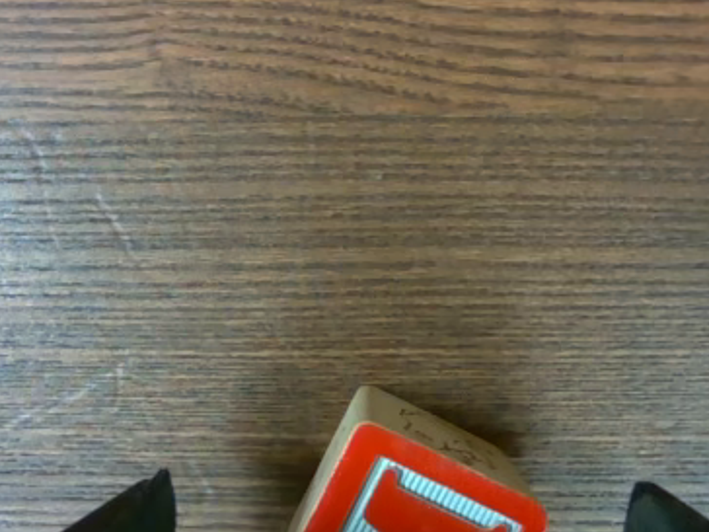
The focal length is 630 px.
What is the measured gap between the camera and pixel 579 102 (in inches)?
4.57

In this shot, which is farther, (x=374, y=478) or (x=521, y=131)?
(x=521, y=131)

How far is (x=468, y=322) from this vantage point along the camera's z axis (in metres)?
0.12

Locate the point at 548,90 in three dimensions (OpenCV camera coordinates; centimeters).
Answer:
(3.6, -3.3, 11.6)

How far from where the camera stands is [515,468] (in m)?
0.10

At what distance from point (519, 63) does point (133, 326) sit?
0.09 meters

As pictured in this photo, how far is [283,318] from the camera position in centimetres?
11.7

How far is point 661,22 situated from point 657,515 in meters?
0.09

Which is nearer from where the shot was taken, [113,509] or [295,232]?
[113,509]

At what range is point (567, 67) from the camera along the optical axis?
0.12 m

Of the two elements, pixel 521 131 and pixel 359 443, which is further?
pixel 521 131

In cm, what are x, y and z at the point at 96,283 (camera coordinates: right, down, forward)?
(-4.6, 0.3, 11.8)

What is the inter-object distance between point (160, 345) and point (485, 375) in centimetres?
6.0

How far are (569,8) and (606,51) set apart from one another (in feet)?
0.04

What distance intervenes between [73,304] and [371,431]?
0.208ft

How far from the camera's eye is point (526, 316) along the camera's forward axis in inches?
4.55

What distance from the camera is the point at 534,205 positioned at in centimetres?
11.6

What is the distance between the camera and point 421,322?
0.12 meters

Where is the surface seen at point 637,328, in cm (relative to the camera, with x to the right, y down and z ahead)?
(5.3, 1.2, 11.5)

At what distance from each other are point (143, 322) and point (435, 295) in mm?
53

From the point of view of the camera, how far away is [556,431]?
0.377ft
